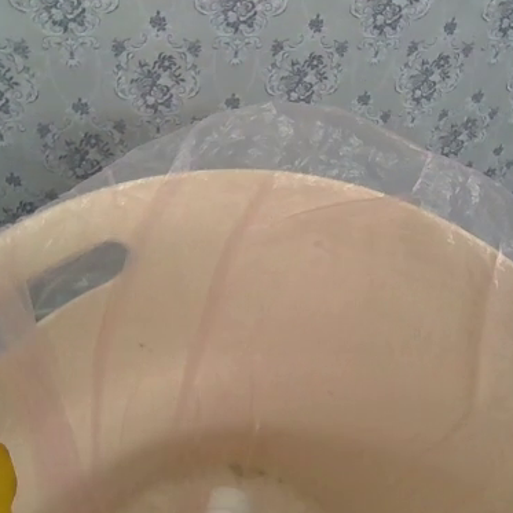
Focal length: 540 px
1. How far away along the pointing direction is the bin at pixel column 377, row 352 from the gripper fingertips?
178 mm
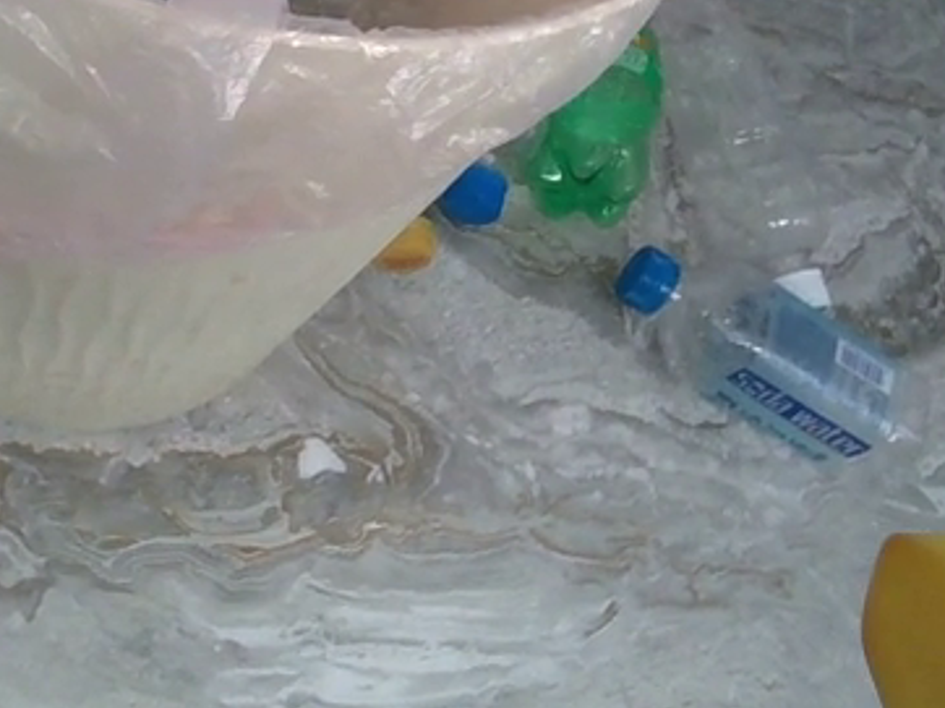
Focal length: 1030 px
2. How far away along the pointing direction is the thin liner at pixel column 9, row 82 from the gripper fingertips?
88 mm
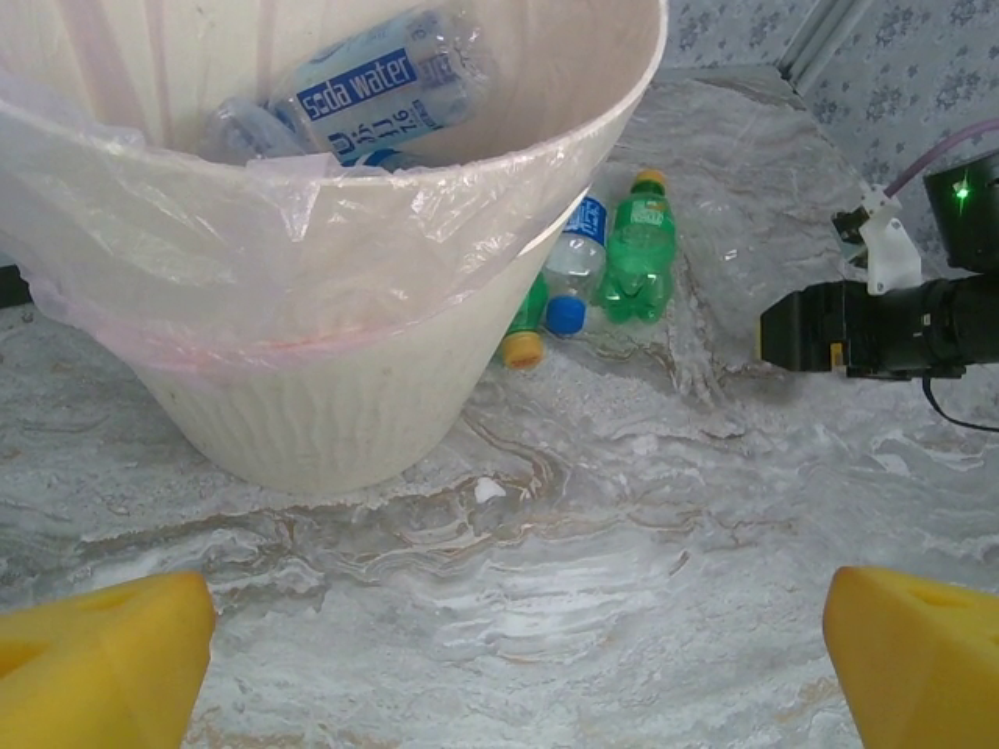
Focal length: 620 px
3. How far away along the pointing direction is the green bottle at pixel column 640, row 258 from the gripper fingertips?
430 mm
